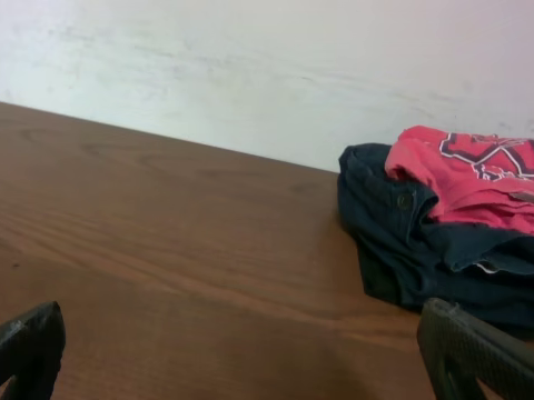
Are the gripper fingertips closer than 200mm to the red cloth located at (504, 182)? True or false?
false

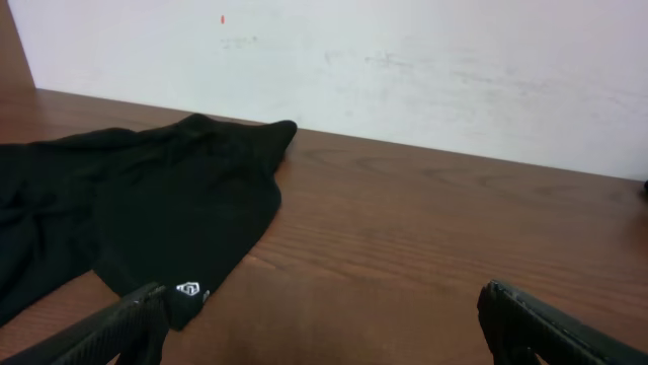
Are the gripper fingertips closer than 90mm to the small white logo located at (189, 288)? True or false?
false

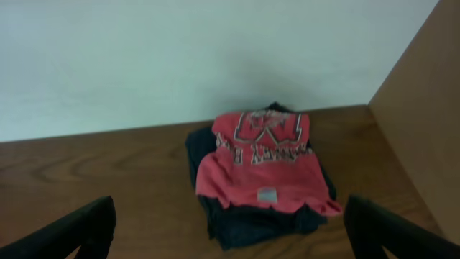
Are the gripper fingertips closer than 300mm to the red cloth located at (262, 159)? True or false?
false

